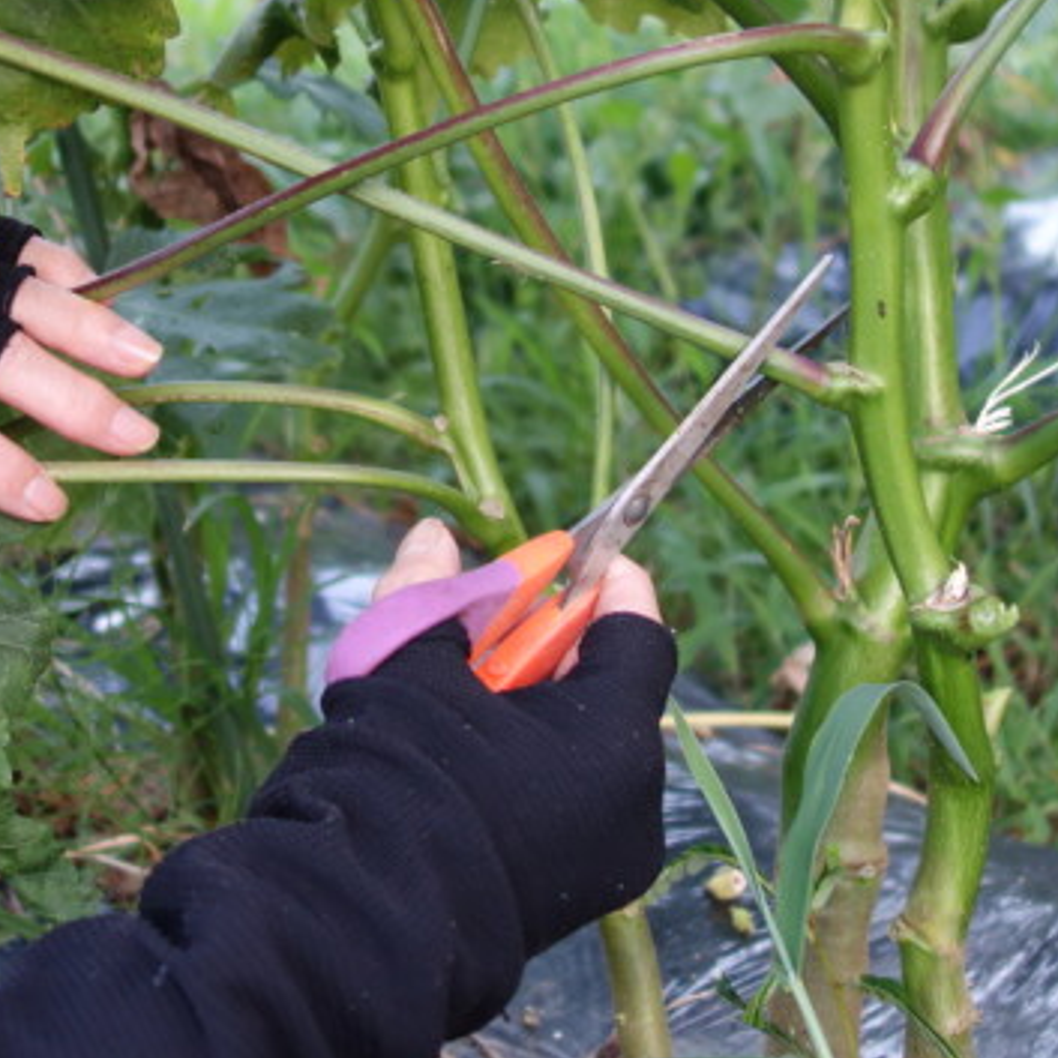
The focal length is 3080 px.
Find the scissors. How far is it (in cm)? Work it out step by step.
Pixel: (567, 558)
Opposite edges: (334, 681), (837, 319)
Size in the image = √((837 − 334)² + (681 − 319)²) = 620 px
Real size ≈ 15.7 cm
Distance from the camera = focal length × real size / size in the image = 3080 × 15.7 / 620 = 78.0 cm
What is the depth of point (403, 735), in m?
0.74
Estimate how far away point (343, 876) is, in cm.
71.5
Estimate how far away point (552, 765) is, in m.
0.74
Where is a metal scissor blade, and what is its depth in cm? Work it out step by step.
Pixel: (687, 439)
Opposite edges: (564, 591), (837, 256)
Size in the image = √((837 − 564)² + (591 − 256)²) = 432 px
Real size ≈ 10.9 cm
Distance from the camera = focal length × real size / size in the image = 3080 × 10.9 / 432 = 77.7 cm
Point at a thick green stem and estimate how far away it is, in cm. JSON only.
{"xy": [549, 244], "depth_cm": 84.7}
